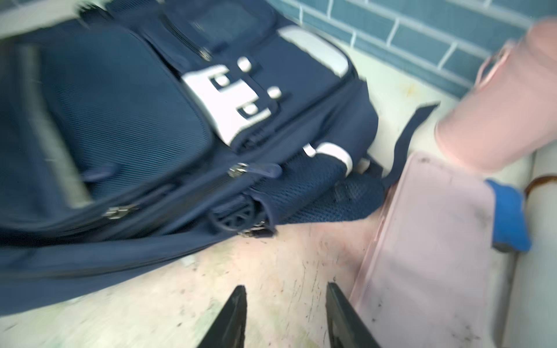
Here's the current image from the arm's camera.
**Question:** Quick sanity check: is the flat pink case located at (437, 241) closer than 100 mm to the end effector tips? Write 1 for yes and 0 for no.
**Answer:** 0

